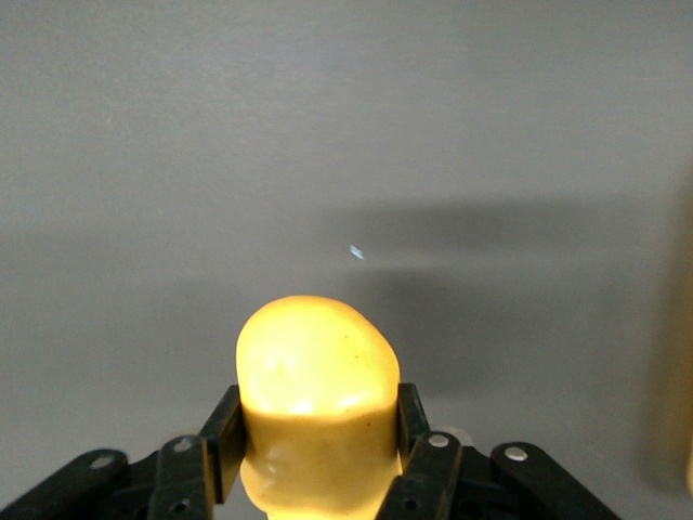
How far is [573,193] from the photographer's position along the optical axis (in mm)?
257

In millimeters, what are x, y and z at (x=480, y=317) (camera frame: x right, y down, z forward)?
(88, 36, 282)

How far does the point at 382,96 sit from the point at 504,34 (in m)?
0.076

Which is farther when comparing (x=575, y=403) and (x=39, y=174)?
(x=575, y=403)

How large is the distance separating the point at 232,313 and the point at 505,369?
7.62 inches

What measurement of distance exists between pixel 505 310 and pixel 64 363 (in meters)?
0.319

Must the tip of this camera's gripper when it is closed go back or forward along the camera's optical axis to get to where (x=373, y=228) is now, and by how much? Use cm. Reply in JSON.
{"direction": "forward", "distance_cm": 10.5}

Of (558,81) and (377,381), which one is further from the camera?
(558,81)

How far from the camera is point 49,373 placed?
310 millimetres

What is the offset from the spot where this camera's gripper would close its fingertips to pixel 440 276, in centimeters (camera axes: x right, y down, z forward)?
(7.0, -5.4, 11.1)

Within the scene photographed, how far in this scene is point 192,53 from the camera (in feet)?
0.809

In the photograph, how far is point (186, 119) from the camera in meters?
0.257

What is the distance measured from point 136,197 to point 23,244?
0.090 m

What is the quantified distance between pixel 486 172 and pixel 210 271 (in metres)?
0.190

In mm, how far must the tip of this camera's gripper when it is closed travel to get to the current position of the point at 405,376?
142

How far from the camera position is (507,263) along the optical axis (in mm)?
271

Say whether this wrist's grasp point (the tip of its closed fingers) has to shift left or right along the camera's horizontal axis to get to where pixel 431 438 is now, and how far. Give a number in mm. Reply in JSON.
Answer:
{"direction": "right", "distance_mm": 33}

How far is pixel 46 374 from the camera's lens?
310mm

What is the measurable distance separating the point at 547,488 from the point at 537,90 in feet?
0.730

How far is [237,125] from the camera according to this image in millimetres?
256

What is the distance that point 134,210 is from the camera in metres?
0.274

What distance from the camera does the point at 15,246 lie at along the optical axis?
0.284m

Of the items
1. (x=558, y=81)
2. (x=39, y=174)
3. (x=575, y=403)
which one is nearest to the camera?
(x=558, y=81)

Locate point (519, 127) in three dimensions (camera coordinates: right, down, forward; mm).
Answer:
(101, -82, 249)

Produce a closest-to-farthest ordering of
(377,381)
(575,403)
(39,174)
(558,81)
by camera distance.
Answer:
(377,381)
(558,81)
(39,174)
(575,403)

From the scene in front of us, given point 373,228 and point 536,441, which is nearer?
point 373,228

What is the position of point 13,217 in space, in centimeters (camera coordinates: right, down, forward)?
(-22.5, -3.2, 27.9)
